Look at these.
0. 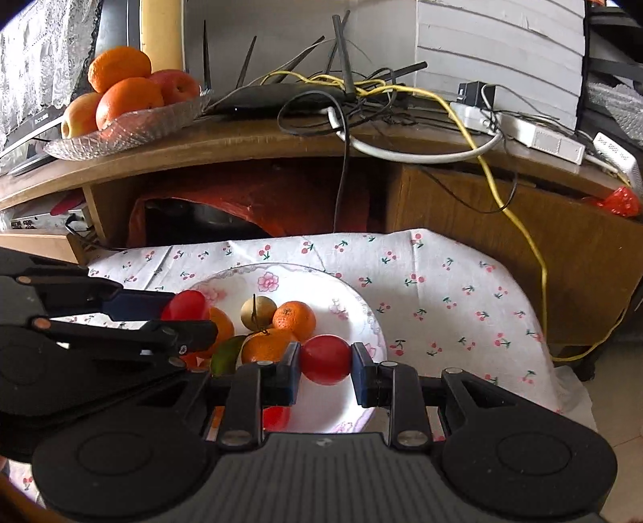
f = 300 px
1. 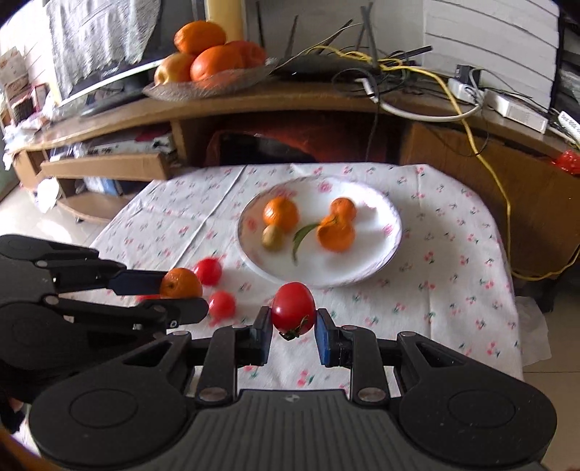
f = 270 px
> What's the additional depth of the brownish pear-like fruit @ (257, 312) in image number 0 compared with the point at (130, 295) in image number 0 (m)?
0.076 m.
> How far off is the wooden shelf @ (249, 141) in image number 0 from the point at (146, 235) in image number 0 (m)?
0.238 m.
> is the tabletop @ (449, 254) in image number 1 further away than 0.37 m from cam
Nope.
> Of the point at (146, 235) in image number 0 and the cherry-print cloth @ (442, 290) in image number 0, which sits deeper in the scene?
The point at (146, 235) in image number 0.
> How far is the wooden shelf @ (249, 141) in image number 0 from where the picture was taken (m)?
0.257 m.
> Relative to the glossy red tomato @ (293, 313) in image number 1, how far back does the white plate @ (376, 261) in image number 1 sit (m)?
0.126 m.
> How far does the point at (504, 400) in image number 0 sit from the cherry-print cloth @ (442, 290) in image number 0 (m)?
0.209 m.
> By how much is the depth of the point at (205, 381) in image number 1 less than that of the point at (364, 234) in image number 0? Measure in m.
0.240 m.
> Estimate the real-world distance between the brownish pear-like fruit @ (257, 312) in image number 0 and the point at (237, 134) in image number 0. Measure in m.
0.179 m.
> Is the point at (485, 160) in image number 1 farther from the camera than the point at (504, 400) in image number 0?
Yep.
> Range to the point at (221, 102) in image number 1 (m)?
0.360 m.
